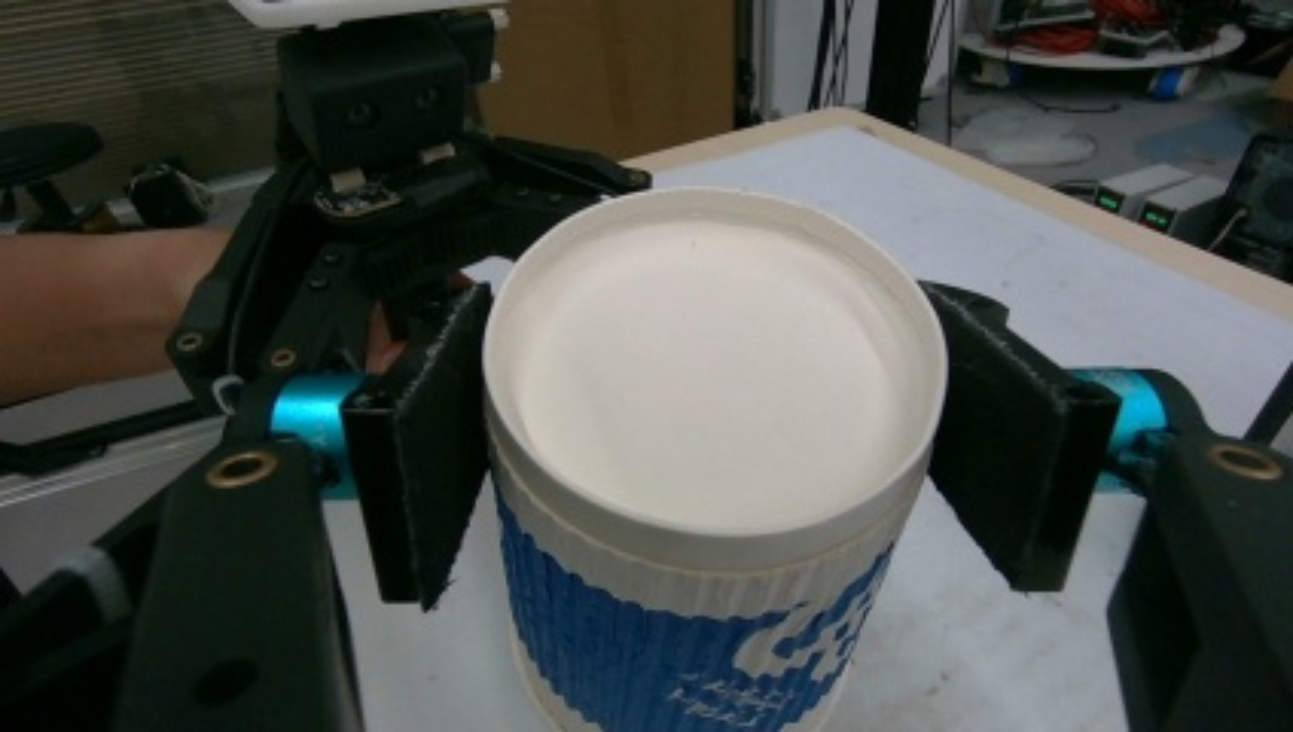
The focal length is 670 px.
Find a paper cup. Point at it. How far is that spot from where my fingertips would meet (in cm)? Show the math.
Where the fingertips would meet: pixel (699, 403), depth ≈ 11.2 cm
Paper cup: pixel (715, 358), depth ≈ 8.6 cm
Ahead = object depth - fingertip depth = 8.6 - 11.2 = -2.6 cm
Right of the fingertips ≈ 0.0 cm
Down from the fingertips ≈ -0.7 cm
Total distance = √(ahead² + right² + down²) = √((-2.6)² + 0.0² + (-0.7)²) = 2.7 cm
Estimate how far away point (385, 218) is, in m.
0.18
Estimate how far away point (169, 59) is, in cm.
206.4
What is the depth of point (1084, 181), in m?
1.87
